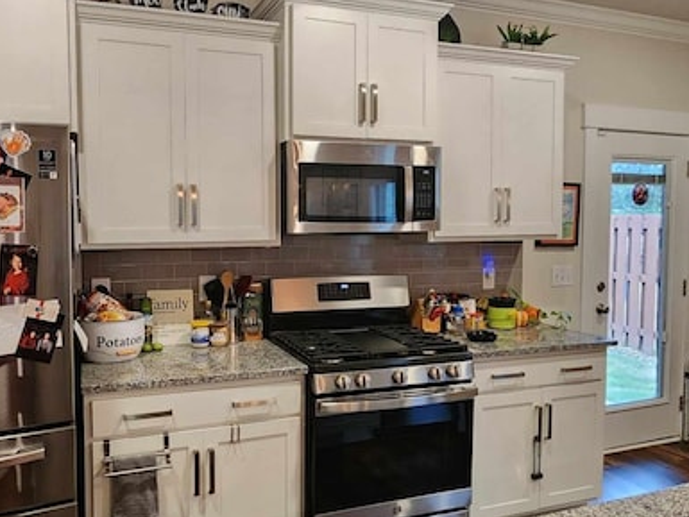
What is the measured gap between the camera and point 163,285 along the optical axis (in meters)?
2.75

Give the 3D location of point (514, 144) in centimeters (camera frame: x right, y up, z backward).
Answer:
(87, 60, -321)

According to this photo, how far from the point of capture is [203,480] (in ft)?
7.39

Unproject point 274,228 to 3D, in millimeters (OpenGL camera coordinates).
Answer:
(-320, 137, -2677)

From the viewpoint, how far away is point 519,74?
10.5ft

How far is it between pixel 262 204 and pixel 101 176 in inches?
27.2

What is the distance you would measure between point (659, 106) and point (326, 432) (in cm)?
322

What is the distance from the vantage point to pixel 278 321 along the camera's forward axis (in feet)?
9.57

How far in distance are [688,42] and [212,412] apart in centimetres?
397

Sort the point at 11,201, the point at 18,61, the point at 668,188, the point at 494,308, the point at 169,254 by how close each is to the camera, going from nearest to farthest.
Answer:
the point at 11,201
the point at 18,61
the point at 169,254
the point at 494,308
the point at 668,188

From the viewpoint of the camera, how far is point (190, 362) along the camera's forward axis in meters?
2.41

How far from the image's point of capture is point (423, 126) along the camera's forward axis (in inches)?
113

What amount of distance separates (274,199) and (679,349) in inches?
124

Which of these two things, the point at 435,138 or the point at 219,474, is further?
the point at 435,138

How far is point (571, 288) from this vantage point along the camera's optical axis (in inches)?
152

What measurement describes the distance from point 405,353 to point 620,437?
7.59ft

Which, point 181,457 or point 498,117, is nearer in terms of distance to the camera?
point 181,457

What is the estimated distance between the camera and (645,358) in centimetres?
423

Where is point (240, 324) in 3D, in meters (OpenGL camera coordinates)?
(-0.50, -0.32, -2.84)

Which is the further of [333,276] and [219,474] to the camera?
[333,276]

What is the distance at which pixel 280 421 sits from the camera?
7.80 feet

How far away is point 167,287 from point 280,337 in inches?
22.8

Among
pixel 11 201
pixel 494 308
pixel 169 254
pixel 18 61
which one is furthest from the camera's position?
pixel 494 308
